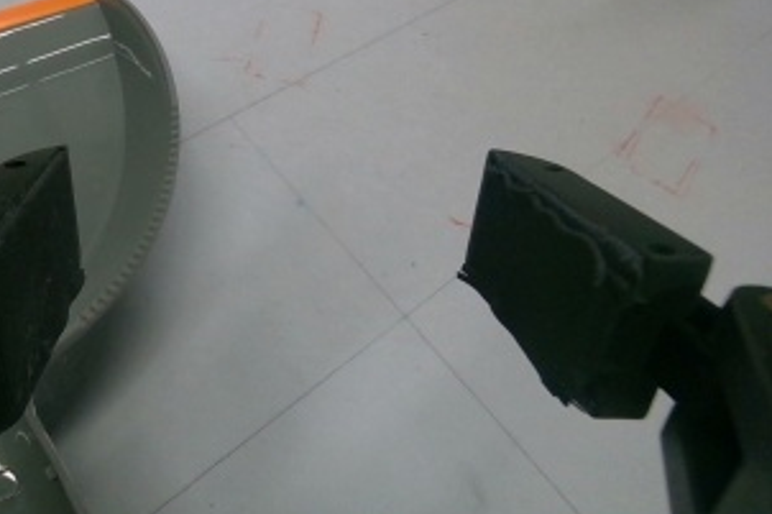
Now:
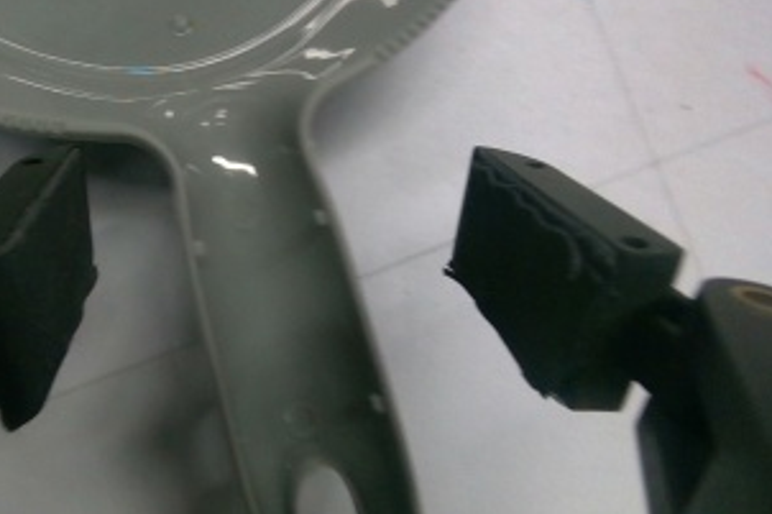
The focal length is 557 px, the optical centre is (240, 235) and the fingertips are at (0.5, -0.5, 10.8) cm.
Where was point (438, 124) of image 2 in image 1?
[206, 339]
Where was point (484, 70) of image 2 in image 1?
[235, 283]
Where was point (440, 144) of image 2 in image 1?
[213, 356]
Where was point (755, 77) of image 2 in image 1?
[459, 225]
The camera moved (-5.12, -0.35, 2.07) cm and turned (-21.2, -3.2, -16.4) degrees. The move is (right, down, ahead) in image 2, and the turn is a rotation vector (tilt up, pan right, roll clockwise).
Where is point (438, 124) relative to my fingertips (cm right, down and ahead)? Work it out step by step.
In image 1: (206, 339)
Lens distortion: small
With the camera's turn undone = (206, 339) rotated by (21.2, 3.2, 16.4) degrees = (239, 124)
Shift in x = 239 - 438 = -199 px
Pixels from centre = 239 - 240 = -1 px
Depth = (focal length * move right - pixels from centre * move ahead) / shift = (557 * (-5.12) - (-1) * 2.07) / (-199) = (-2851.84 - (-2.07)) / (-199) = -2849.77 / (-199) = 14.3 cm
Right of the camera = (x - centre x) * depth / focal length = (438 - 240) * 14.3 / 557 = 5.1 cm
Down from the camera = (y - centre y) * depth / focal length = (124 - 235) * 14.3 / 557 = -2.8 cm
From the fingertips = (right, down, depth) - fingertips = (5.1, -2.8, 14.3) - (0.5, -0.5, 10.8) = (4.6, -2.3, 3.5) cm
Between the fingers? no
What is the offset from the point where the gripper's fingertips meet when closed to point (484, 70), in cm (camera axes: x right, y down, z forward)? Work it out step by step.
In image 1: (235, 283)
Lens distortion: small
With the camera's turn undone = (235, 283) rotated by (21.2, 3.2, 16.4) degrees = (283, 76)
Shift in x = 283 - 484 = -201 px
Pixels from centre = 283 - 240 = 43 px
Depth = (focal length * move right - pixels from centre * move ahead) / shift = (557 * (-5.12) - 43 * 2.07) / (-201) = (-2851.84 - 89.01) / (-201) = -2940.85 / (-201) = 14.6 cm
Right of the camera = (x - centre x) * depth / focal length = (484 - 240) * 14.6 / 557 = 6.4 cm
Down from the camera = (y - centre y) * depth / focal length = (70 - 235) * 14.6 / 557 = -4.3 cm
From the fingertips = (right, down, depth) - fingertips = (6.4, -4.3, 14.6) - (0.5, -0.5, 10.8) = (5.9, -3.8, 3.8) cm
Between the fingers? no
